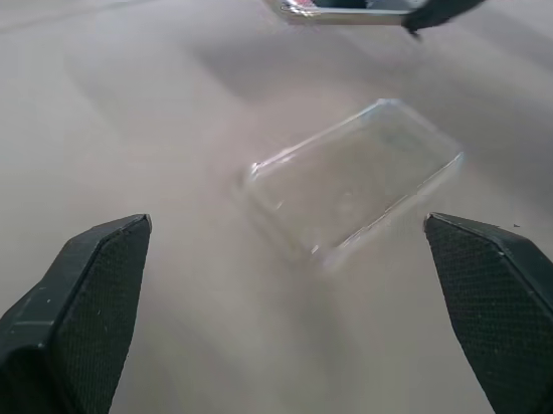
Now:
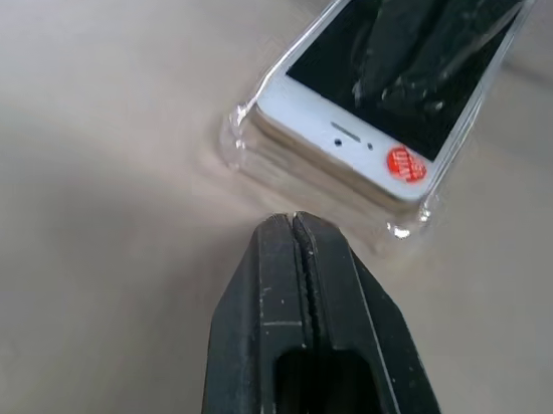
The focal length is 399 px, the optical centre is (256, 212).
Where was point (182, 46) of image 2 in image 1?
[240, 142]
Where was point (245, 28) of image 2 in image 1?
[282, 139]
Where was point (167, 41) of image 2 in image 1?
[232, 138]
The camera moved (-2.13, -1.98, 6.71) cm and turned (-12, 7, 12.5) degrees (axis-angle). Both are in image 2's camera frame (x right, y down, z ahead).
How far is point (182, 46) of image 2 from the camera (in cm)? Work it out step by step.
In image 1: (240, 142)
Lens distortion: small
Without the rotation = (240, 142) rotated by (12, -7, -12.5) degrees = (163, 61)
Parallax in x = 163 - 182 = -19 px
Pixels from centre = 163 - 256 = -93 px
Depth = (focal length × move right - pixels from centre × move ahead) / parallax = (399 × (-2.13) - (-93) × 6.71) / (-19) = (-849.87 - (-624.03)) / (-19) = -225.84 / (-19) = 11.9 cm
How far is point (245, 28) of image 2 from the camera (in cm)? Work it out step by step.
In image 1: (282, 139)
Lens distortion: small
Without the rotation = (282, 139) rotated by (12, -7, -12.5) degrees = (206, 49)
Parallax in x = 206 - 245 = -39 px
Pixels from centre = 206 - 256 = -50 px
Depth = (focal length × move right - pixels from centre × move ahead) / parallax = (399 × (-2.13) - (-50) × 6.71) / (-39) = (-849.87 - (-335.5)) / (-39) = -514.37 / (-39) = 13.2 cm
